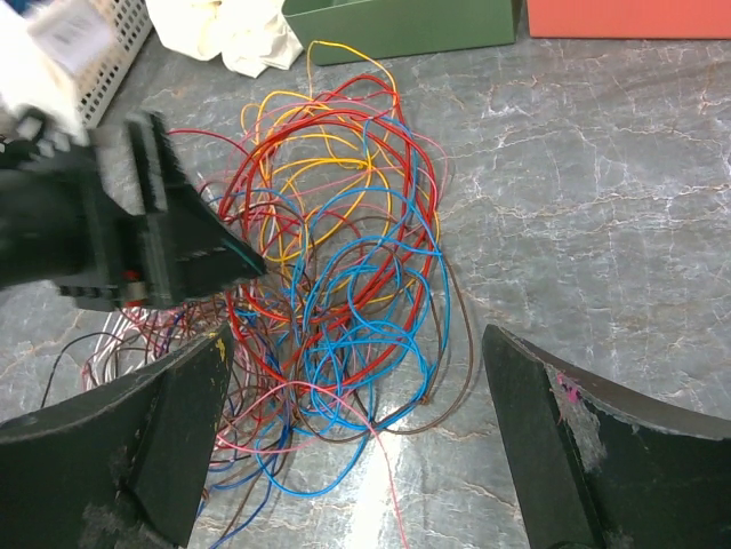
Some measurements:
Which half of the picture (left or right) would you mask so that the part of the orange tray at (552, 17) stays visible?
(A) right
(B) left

B

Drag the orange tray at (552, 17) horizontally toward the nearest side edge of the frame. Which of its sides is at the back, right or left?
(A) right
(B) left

B

